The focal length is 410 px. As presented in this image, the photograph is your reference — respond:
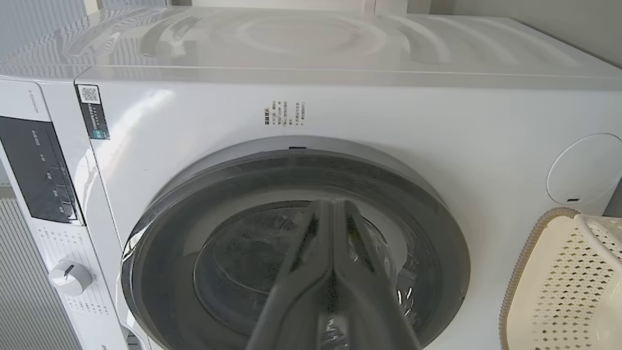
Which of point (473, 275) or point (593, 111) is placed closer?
point (593, 111)

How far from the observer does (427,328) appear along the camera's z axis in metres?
0.602

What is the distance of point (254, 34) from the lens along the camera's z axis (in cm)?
51.8

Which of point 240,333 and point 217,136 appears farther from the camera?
point 240,333

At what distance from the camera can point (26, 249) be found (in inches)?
57.08

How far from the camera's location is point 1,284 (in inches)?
60.07

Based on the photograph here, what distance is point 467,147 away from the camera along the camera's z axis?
46.4 cm

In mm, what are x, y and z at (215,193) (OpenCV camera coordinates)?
(-100, 19, 431)

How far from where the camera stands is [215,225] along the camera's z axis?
0.485 m

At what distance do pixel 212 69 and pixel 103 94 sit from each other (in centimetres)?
11.1

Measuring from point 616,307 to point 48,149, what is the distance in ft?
2.461

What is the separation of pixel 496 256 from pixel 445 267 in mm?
109

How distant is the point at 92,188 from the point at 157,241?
98 millimetres

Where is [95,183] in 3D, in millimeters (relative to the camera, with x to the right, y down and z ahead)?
(-247, 9, 469)

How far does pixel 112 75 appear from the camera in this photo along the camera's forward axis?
0.413 metres

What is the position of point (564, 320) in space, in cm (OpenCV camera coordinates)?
(36.2, 20.7, 57.6)

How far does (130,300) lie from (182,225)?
0.130m

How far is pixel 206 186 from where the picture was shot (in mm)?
423

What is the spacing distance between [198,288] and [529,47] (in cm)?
56.1

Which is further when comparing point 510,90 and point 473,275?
point 473,275

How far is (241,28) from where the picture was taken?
53.6 cm
